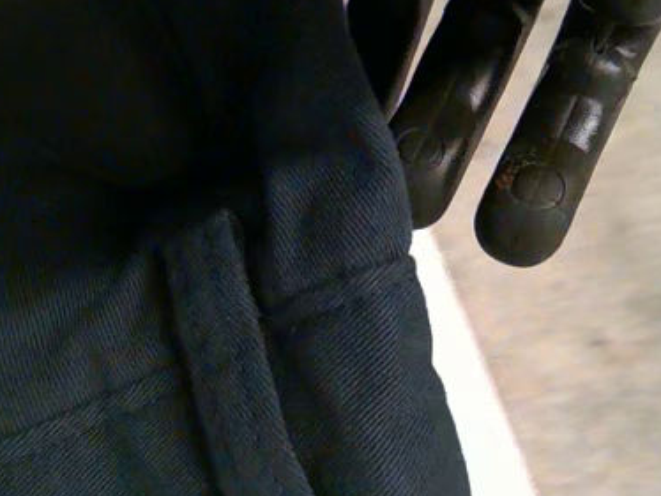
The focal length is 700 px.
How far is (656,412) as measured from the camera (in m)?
0.602

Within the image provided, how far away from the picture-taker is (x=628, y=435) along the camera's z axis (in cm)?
61.3

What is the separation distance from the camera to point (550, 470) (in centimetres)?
64.6

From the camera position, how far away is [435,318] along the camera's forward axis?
1.940ft

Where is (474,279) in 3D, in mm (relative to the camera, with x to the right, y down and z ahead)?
(132, 29, 647)

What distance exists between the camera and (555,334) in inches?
24.63

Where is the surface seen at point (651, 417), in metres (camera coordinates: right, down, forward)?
(0.275, 0.146, 0.604)

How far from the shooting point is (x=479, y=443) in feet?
1.881

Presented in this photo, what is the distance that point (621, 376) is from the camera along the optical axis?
0.609m

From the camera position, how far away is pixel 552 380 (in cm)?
63.3

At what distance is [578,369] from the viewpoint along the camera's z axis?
622 mm
